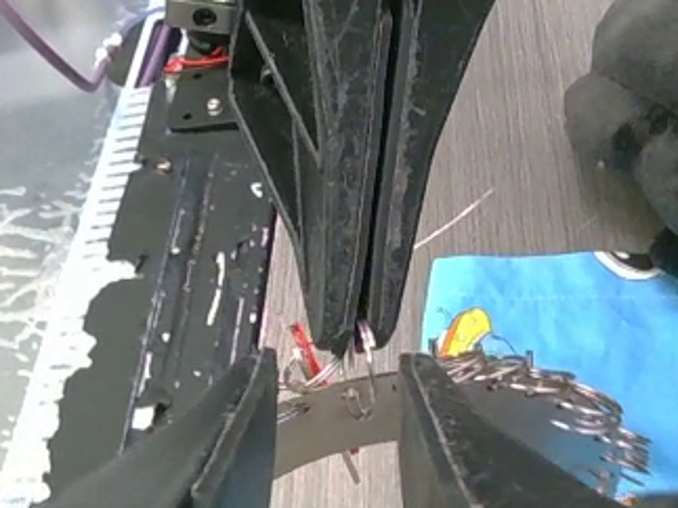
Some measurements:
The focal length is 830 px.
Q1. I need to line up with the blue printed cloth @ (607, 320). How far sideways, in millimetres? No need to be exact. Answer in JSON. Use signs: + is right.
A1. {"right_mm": 128}

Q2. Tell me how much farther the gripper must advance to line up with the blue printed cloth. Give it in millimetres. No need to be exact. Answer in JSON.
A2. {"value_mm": 157}

